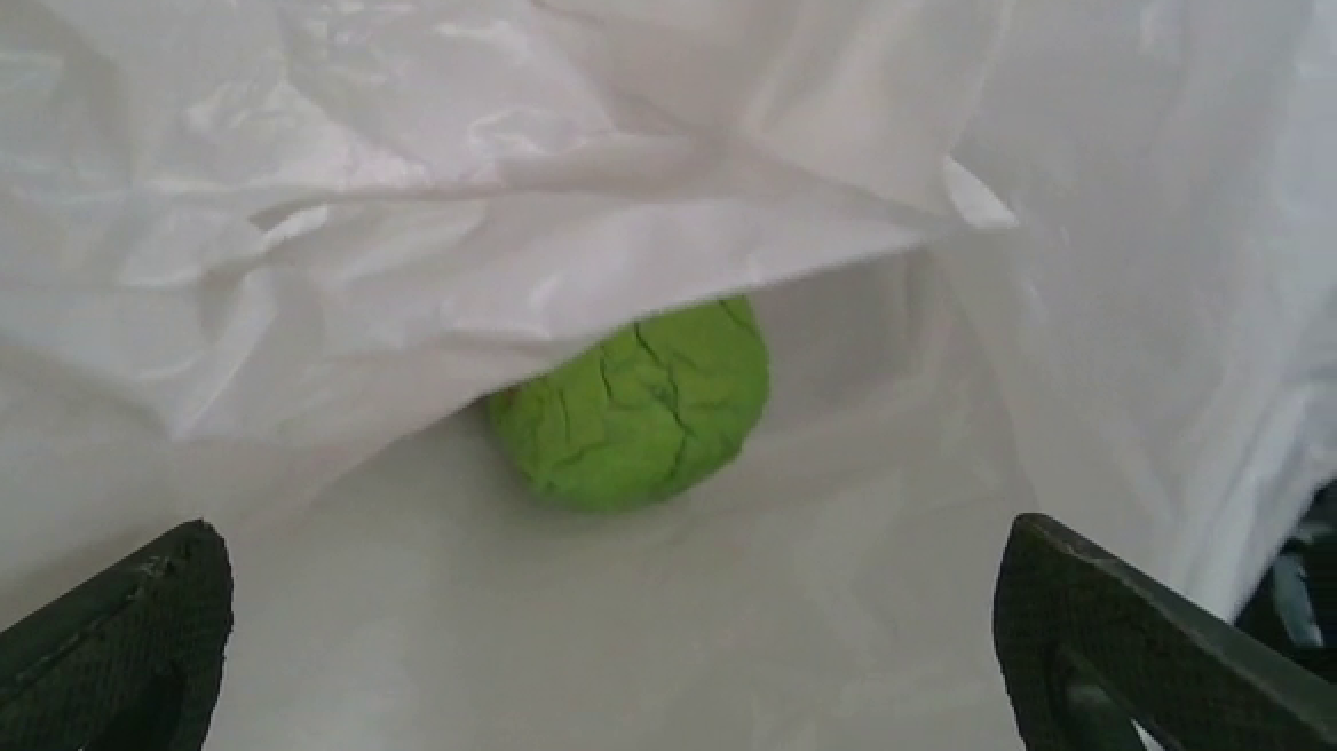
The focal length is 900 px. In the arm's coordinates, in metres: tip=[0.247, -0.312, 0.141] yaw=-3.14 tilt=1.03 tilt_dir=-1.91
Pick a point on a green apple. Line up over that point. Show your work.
Green apple: pixel (639, 404)
Where the gripper would land: (322, 641)
Error right in the image ≈ 0.049 m
Error up in the image ≈ 0.047 m
Image right, in the arm's axes = (cos(yaw), sin(yaw)) = (cos(-3.14), sin(-3.14)) = (-1.000, -0.002)
Image up, in the arm's axes = (-sin(yaw), cos(yaw)) = (0.002, -1.000)
Move = error right * image right + error up * image up = 0.049 * (-1.000, -0.002) + 0.047 * (0.002, -1.000) = (-0.049, -0.047) m
Goal = tip + move = (0.247, -0.312) + (-0.049, -0.047) = (0.198, -0.359) m
Length of the move = sqrt((-0.049)^2 + (-0.047)^2) = 0.068 m
Already lined up (within 0.02 m)? 0.068 >= 0.02, so no
